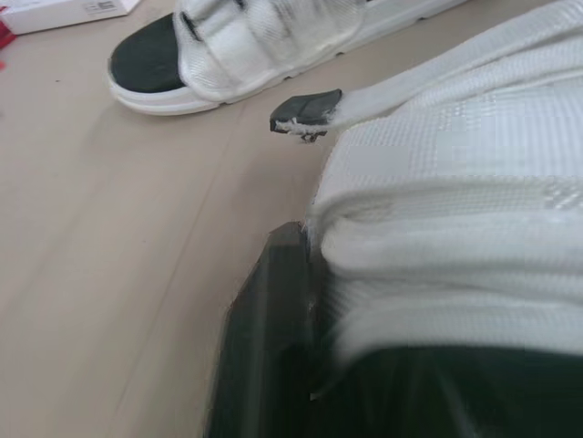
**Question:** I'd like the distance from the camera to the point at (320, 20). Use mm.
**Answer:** 195 millimeters

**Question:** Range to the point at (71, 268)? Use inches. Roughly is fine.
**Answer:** 6 inches

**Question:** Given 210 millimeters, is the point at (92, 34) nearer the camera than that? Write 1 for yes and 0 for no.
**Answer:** 0

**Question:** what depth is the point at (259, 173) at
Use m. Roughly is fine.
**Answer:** 0.17 meters

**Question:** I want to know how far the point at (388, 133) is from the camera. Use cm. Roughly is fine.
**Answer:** 7 centimeters

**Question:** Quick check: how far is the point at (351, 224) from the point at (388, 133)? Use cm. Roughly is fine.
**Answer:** 2 centimeters

